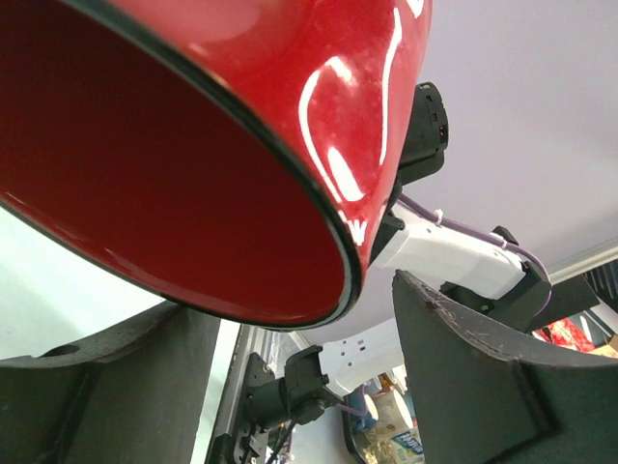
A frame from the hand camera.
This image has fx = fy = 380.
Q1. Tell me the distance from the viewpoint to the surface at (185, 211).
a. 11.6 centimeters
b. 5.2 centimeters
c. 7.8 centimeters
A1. a

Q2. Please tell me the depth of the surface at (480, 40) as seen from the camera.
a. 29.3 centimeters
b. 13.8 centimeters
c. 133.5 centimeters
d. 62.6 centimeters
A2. d

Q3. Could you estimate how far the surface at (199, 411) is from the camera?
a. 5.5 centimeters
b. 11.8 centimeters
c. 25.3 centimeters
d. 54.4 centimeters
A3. b

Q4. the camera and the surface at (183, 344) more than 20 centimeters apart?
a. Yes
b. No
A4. b

